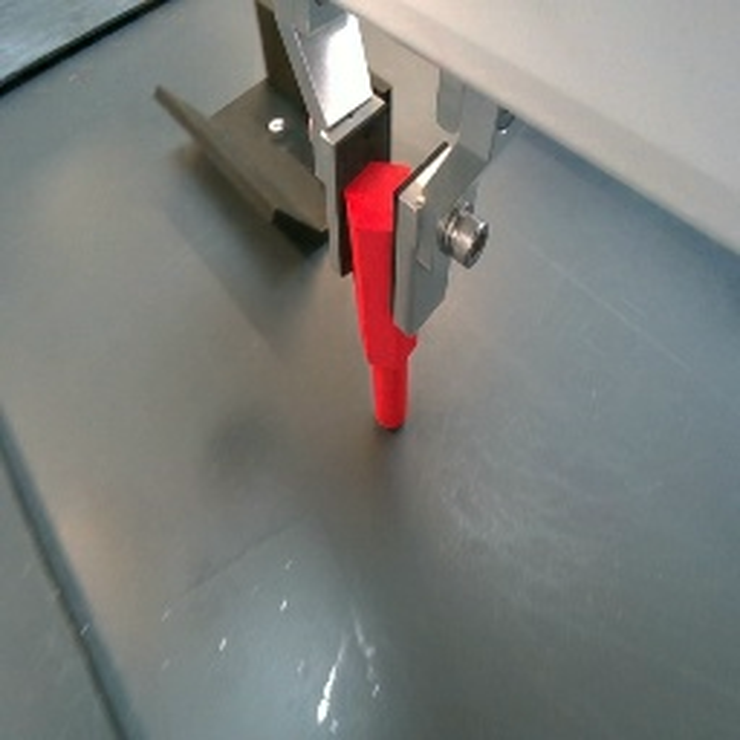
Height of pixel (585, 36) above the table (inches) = 6
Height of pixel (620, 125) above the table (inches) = 6
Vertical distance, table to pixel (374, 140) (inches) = 4
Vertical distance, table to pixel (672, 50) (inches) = 6
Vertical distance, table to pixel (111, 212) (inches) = 0
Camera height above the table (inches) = 7
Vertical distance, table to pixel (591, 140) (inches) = 6
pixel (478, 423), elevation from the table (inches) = 0
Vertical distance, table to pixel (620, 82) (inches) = 6
